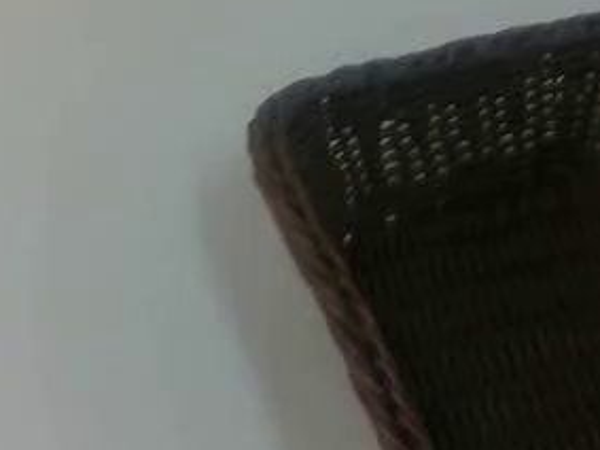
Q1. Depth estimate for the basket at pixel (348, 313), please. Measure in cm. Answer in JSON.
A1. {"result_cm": 44.2}

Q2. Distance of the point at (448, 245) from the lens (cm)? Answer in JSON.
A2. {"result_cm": 53.8}

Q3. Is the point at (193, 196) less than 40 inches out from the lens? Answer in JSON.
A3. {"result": true}

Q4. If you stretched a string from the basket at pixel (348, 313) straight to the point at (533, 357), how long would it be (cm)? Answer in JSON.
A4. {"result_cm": 9.3}

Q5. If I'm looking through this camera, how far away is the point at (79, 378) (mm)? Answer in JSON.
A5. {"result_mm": 494}

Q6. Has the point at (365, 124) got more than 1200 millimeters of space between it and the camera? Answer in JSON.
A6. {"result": false}

